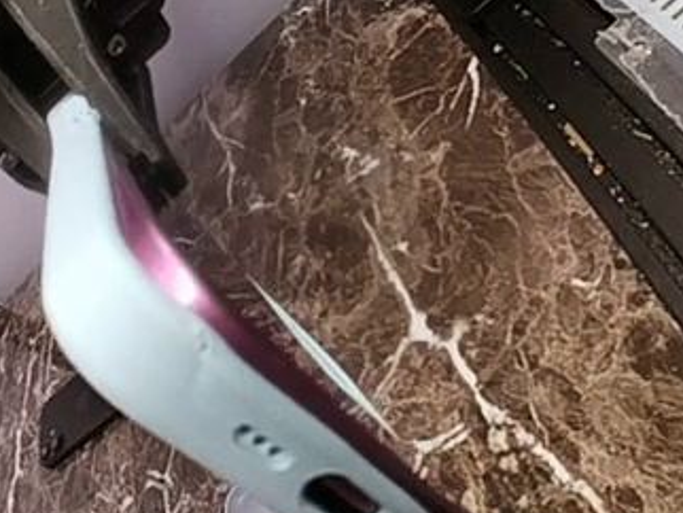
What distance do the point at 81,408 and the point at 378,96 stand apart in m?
0.357

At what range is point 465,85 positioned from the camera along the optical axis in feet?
1.473

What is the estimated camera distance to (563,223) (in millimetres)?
354

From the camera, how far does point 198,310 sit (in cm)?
6.9

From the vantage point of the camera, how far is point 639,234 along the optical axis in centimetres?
32.3

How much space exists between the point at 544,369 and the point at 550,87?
170 millimetres

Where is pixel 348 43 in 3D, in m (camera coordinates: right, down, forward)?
(0.005, -0.171, 0.568)

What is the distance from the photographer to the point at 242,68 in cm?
67.9

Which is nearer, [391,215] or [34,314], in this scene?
[391,215]

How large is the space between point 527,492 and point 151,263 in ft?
0.903

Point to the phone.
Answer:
(249, 331)

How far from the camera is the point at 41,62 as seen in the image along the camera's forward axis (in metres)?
0.185

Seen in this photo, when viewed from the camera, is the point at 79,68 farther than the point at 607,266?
No

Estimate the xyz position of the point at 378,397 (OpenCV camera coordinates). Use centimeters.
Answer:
(2.0, 7.6, 38.8)

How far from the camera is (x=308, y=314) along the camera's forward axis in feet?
1.496

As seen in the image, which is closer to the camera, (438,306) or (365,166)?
(438,306)

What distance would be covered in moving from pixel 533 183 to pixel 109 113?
0.269 metres

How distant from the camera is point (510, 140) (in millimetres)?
403
